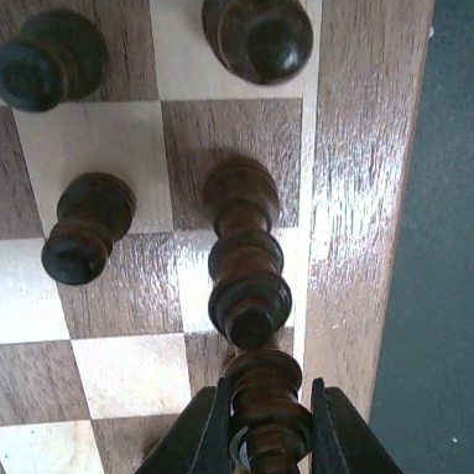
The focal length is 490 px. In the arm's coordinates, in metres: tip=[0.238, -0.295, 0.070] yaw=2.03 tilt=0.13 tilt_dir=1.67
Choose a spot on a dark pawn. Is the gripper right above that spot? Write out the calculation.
Dark pawn: at (51, 66)
Spot straight below the gripper: (272, 411)
Offset right in the picture ≈ -0.032 m
Offset up in the picture ≈ 0.064 m
Picture right, in the arm's axes = (cos(yaw), sin(yaw)) = (cos(2.03), sin(2.03)) = (-0.443, 0.896)
Picture up, in the arm's axes = (-sin(yaw), cos(yaw)) = (-0.896, -0.443)
Move = offset right · picture right + offset up · picture up = -0.032 · (-0.443, 0.896) + 0.064 · (-0.896, -0.443) = (-0.043, -0.057) m
Goal = tip + move = (0.238, -0.295) + (-0.043, -0.057) = (0.195, -0.352) m
Length of the move = √((-0.043)² + (-0.057)²) = 0.071 m
Lined up (within 0.02 m)? 0.071 ≥ 0.02, so no
